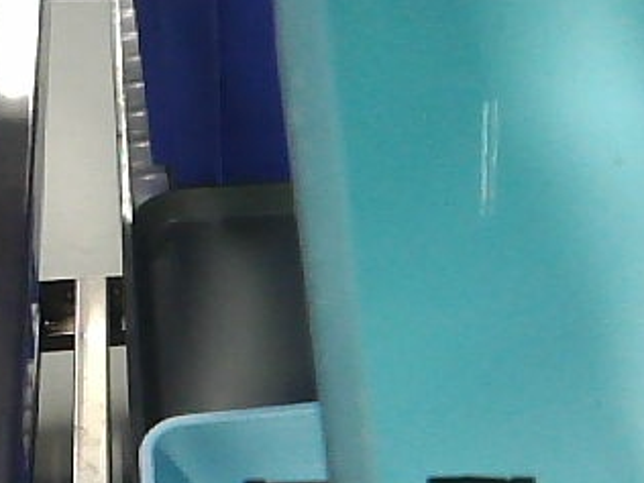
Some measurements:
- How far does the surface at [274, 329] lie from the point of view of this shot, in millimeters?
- 545 mm, roughly.
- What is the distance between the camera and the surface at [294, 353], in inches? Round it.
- About 21 in from the camera.
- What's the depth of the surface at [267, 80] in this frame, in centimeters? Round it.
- Around 58 cm.
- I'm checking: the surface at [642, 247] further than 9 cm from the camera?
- Yep.
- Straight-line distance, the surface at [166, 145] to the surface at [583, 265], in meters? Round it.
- About 0.42 m, straight-line.
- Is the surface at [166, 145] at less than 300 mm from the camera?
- Nope.
